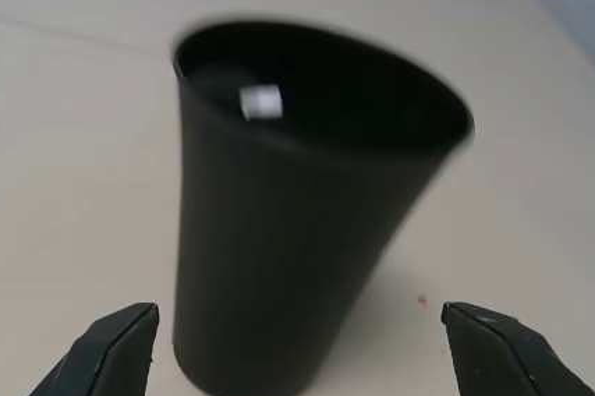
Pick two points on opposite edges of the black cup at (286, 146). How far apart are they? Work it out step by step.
True span: about 11.3 cm
Edges: (174, 321), (356, 40)
Span in pixels = sqrt((356 - 174)^2 + (321 - 40)^2) = 335 px
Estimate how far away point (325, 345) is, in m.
0.190
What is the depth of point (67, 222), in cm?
25.7
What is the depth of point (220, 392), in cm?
19.9
